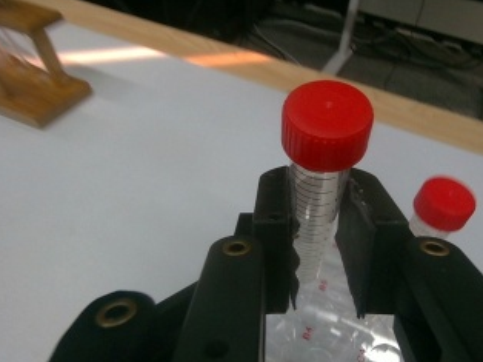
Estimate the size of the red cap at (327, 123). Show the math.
Actual size: about 1.8 cm
Edge pixels: (327, 80), (327, 171)
Size in pixels = 171 - 80 = 91 px
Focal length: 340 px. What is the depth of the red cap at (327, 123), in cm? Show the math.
Distance = focal length * actual size / size in pixels = 340 * 1.8 / 91 = 6.7 cm
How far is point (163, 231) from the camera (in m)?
0.251
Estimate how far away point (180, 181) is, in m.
0.286
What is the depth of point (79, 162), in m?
0.289
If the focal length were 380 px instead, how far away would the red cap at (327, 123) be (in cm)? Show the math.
Distance = focal length * actual size / size in pixels = 380 * 1.8 / 91 = 7.5 cm
